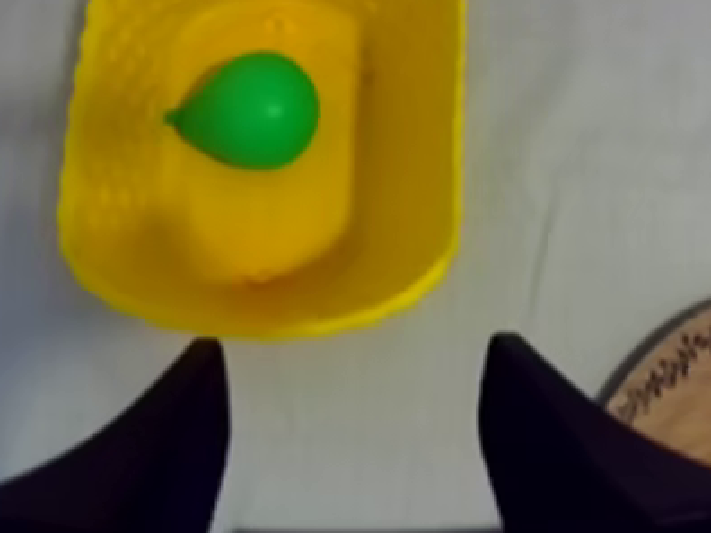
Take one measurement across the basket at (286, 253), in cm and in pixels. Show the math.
Real size ~ 18.8 cm
Edges: (70, 111), (460, 117)
Size in the image = sqrt((460 - 70)**2 + (117 - 111)**2) = 390 px
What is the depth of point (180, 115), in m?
0.40
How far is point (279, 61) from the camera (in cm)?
37.2
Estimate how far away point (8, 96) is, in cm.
43.0
